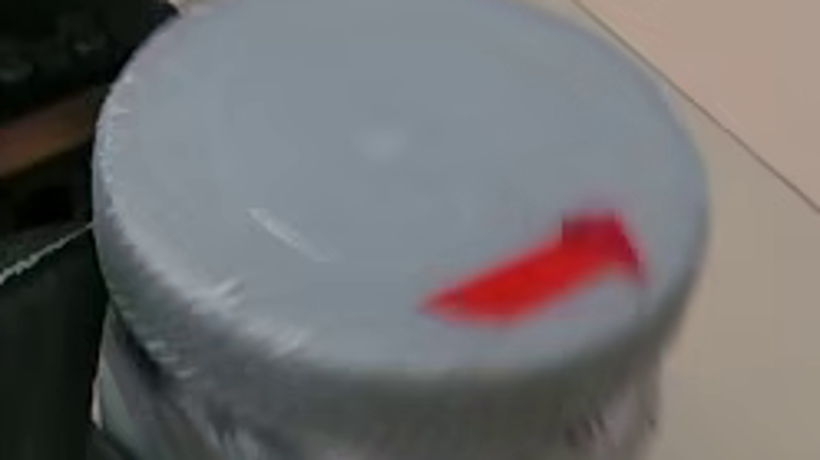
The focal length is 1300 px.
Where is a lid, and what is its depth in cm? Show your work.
Position in the image: (401, 206)
Opposite edges: (97, 211), (705, 211)
Span in pixels = 705 − 97 = 608 px
Real span ≈ 4.6 cm
Depth = focal length × real span ÷ span in pixels = 1300 × 4.6 ÷ 608 = 9.8 cm
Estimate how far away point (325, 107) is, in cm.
10.2
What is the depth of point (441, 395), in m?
0.09
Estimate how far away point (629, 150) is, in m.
0.10
